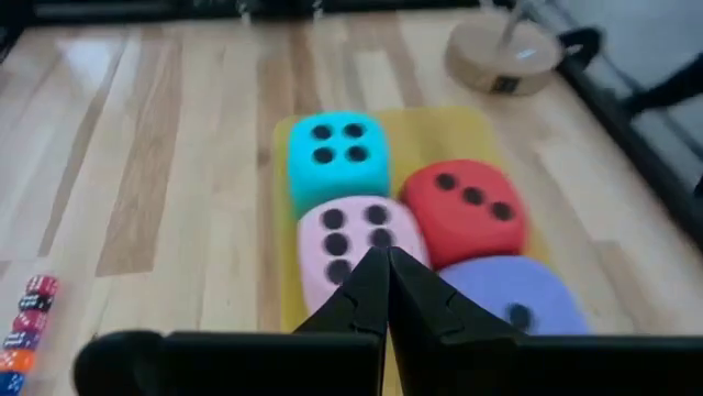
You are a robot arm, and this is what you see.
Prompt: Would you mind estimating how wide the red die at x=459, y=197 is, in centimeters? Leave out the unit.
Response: 7.7

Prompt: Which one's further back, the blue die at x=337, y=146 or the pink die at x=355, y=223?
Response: blue die

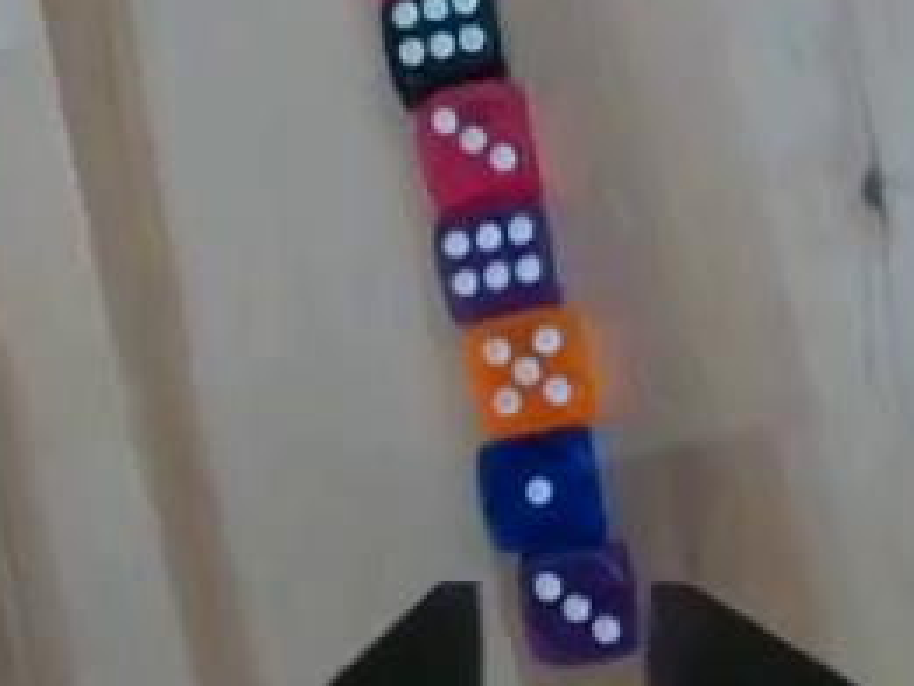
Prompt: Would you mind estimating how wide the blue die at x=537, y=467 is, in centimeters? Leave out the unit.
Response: 1.3

